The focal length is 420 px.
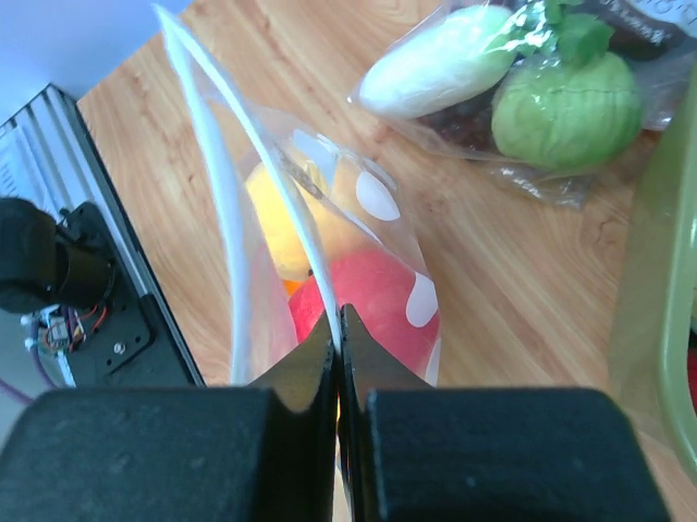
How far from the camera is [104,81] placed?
0.54 metres

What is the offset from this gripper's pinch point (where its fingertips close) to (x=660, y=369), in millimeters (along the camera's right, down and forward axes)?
(123, 22, 12)

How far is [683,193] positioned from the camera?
6.74 inches

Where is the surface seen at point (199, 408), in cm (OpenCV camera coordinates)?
(-1.1, 1.2, 3.2)

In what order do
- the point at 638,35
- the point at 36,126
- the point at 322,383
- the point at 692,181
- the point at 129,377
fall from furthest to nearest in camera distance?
the point at 36,126 > the point at 129,377 > the point at 638,35 > the point at 692,181 > the point at 322,383

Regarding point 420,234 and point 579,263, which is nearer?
point 579,263

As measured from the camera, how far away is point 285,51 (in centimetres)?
46.5

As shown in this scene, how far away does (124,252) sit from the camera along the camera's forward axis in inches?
18.30

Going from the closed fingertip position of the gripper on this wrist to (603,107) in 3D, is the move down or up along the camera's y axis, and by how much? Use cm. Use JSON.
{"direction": "up", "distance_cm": 11.5}

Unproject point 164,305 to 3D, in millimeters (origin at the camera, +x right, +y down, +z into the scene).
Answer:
(-189, 49, 444)

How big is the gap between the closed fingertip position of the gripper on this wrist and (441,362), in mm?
220

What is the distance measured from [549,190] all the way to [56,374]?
52.5cm

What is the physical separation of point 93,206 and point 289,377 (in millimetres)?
496

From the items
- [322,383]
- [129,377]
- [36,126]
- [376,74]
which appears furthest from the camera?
[36,126]

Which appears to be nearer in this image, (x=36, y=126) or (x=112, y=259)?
(x=112, y=259)

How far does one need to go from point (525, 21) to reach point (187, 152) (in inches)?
14.24

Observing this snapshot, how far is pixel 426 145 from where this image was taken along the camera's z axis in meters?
0.35

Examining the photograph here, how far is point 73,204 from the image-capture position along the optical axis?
0.51m

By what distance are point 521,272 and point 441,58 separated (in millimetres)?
176

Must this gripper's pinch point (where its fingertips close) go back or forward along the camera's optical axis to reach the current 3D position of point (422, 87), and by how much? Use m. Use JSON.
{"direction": "forward", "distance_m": 0.153}

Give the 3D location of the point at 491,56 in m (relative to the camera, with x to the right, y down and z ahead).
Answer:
(0.095, -0.131, 0.269)

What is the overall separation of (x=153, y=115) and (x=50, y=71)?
18.8cm

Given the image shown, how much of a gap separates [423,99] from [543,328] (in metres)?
0.20

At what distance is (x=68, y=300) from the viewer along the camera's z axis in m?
0.40

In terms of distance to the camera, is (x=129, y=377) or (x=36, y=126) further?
(x=36, y=126)

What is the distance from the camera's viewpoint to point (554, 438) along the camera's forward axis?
0.100ft

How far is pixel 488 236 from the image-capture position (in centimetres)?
35.5
